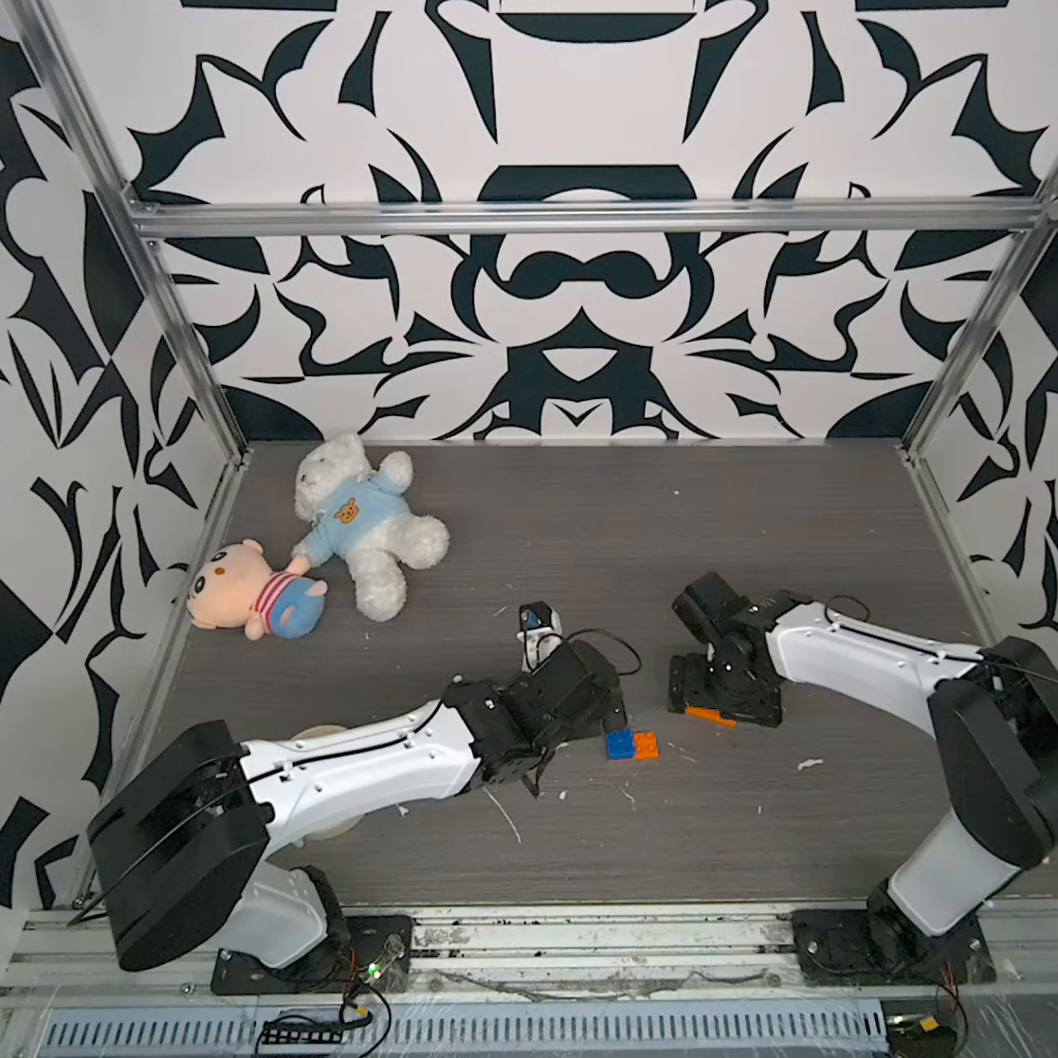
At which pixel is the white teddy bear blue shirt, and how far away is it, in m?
(375, 534), 1.016 m
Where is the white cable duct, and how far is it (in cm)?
(635, 1030), 71.5 cm
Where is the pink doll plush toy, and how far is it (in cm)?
(289, 604), 93.7 cm
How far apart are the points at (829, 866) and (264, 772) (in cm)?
66.0
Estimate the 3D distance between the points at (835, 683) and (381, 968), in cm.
53.7
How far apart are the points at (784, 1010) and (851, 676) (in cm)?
39.6
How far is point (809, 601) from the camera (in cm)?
67.4
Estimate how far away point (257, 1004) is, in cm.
72.5
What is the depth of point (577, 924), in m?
0.782
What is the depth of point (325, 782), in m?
0.473
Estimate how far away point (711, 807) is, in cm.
85.3
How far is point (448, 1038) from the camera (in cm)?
70.9
